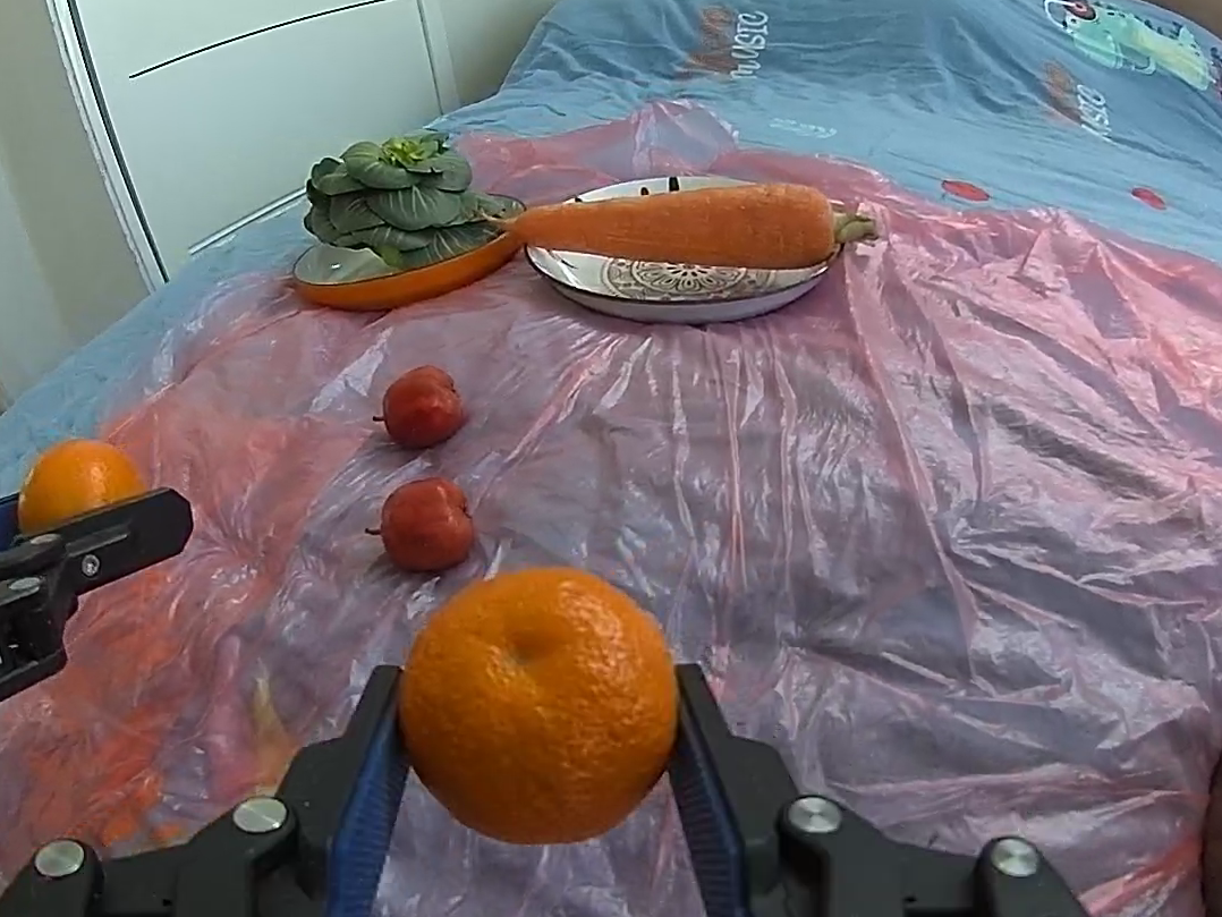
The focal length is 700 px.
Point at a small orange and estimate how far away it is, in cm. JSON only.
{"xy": [540, 684], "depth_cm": 9.5}
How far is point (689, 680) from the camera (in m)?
0.11
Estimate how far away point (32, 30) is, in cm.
63.3
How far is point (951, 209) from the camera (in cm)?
39.1
